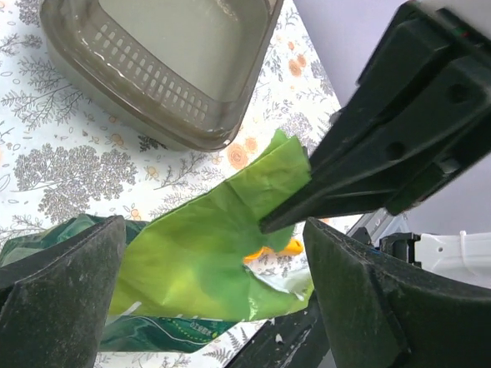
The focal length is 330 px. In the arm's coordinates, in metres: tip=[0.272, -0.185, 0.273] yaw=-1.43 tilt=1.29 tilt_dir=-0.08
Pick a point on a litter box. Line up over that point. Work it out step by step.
Litter box: pixel (167, 55)
Where the gripper would land: (173, 236)
Error right in the image ≈ 0.088 m
Error up in the image ≈ 0.305 m
Image right, in the arm's axes = (cos(yaw), sin(yaw)) = (cos(-1.43), sin(-1.43)) = (0.140, -0.990)
Image up, in the arm's axes = (-sin(yaw), cos(yaw)) = (0.990, 0.140)
Move = error right * image right + error up * image up = 0.088 * (0.140, -0.990) + 0.305 * (0.990, 0.140) = (0.314, -0.044) m
Goal = tip + move = (0.272, -0.185) + (0.314, -0.044) = (0.586, -0.229) m
Length of the move = sqrt(0.314^2 + (-0.044)^2) = 0.317 m
Lined up before moving (within 0.02 m)? 0.317 >= 0.02, so no
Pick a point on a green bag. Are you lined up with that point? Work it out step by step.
Green bag: pixel (195, 246)
Where the gripper would land: (173, 236)
Error right in the image ≈ 0.016 m
Error up in the image ≈ -0.003 m
Image right, in the arm's axes = (cos(yaw), sin(yaw)) = (cos(-1.43), sin(-1.43)) = (0.140, -0.990)
Image up, in the arm's axes = (-sin(yaw), cos(yaw)) = (0.990, 0.140)
Move = error right * image right + error up * image up = 0.016 * (0.140, -0.990) + (-0.003) * (0.990, 0.140) = (-0.001, -0.016) m
Goal = tip + move = (0.272, -0.185) + (-0.001, -0.016) = (0.271, -0.201) m
Length of the move = sqrt((-0.001)^2 + (-0.016)^2) = 0.016 m
Lined up (within 0.02 m)? 0.016 < 0.02, so yes
